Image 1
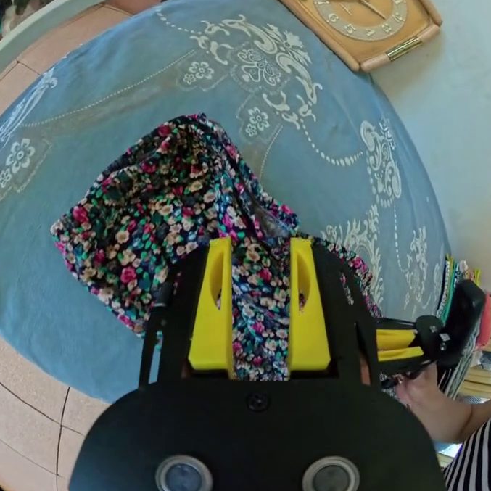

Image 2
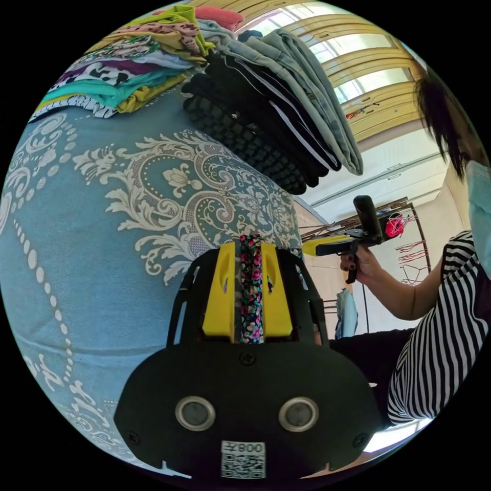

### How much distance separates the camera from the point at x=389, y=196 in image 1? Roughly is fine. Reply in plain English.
The distance from the camera to the point at x=389, y=196 in image 1 is 58 centimeters.

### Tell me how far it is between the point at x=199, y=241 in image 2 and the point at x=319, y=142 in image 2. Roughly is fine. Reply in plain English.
The actual distance between the point at x=199, y=241 in image 2 and the point at x=319, y=142 in image 2 is close to 44 centimeters.

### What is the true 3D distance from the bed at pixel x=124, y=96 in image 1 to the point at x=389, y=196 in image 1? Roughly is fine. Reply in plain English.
The direct distance between the bed at pixel x=124, y=96 in image 1 and the point at x=389, y=196 in image 1 works out to 77 centimeters.

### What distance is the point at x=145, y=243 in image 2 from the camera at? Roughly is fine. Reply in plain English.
Measured from the camera, the point at x=145, y=243 in image 2 is 18 centimeters away.

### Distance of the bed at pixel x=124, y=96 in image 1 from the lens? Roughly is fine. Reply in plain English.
Seen from the camera, the bed at pixel x=124, y=96 in image 1 lies at a depth of 24 centimeters.

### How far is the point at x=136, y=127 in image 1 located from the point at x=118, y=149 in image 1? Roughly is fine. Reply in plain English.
Going straight from the point at x=136, y=127 in image 1 to the point at x=118, y=149 in image 1 covers 5 centimeters.

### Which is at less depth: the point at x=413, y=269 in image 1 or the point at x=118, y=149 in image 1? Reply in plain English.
Of the point at x=413, y=269 in image 1 and the point at x=118, y=149 in image 1, the camera is closer to the point at x=118, y=149 in image 1.

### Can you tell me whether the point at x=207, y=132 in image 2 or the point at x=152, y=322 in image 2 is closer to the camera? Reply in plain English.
Of the point at x=207, y=132 in image 2 and the point at x=152, y=322 in image 2, the camera is closer to the point at x=152, y=322 in image 2.

